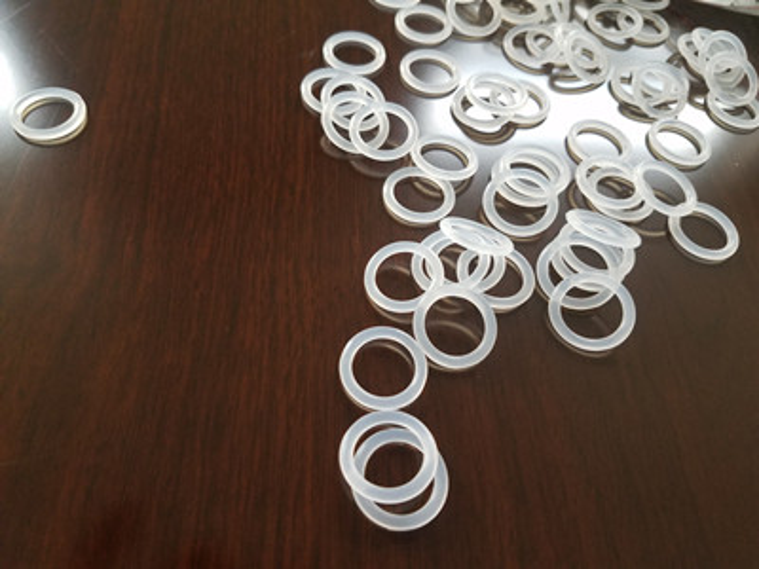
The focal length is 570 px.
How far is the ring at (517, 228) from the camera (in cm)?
22.8
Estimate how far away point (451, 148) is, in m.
0.24
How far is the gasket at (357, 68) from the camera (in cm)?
23.2
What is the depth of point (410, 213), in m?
0.19
